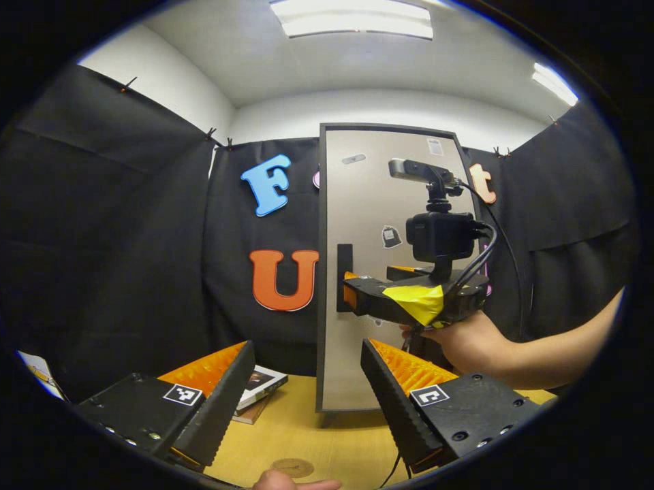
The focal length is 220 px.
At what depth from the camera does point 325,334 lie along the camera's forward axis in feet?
1.34

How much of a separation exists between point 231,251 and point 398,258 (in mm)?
721

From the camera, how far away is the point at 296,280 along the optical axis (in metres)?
0.84

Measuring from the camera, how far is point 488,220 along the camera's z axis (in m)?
0.89

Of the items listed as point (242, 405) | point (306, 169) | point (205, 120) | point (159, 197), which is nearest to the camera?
point (242, 405)

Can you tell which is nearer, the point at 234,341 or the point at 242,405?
the point at 242,405

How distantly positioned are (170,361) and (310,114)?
2006 millimetres

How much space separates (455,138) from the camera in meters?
0.48

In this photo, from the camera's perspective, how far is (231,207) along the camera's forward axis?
3.046 ft

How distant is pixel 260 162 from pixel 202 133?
0.36 m

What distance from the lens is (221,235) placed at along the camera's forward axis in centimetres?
89.1

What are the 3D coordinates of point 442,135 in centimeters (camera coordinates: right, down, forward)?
(33.2, -35.0, 48.1)

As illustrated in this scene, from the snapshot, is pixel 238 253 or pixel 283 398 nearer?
pixel 283 398

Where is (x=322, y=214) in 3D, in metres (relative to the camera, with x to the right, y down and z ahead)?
(-0.009, -0.073, 0.445)

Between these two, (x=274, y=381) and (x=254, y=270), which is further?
(x=254, y=270)

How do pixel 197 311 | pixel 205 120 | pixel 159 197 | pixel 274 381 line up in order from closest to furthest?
pixel 274 381
pixel 159 197
pixel 197 311
pixel 205 120

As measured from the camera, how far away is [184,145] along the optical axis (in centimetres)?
72.4

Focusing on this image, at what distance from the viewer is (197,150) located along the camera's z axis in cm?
81.4

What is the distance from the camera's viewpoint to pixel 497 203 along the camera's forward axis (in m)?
0.91

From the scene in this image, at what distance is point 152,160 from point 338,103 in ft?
5.04

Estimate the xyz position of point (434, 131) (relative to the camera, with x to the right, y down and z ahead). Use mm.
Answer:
(311, -364, 484)

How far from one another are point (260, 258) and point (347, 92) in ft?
5.85

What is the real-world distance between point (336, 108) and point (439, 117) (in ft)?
2.77
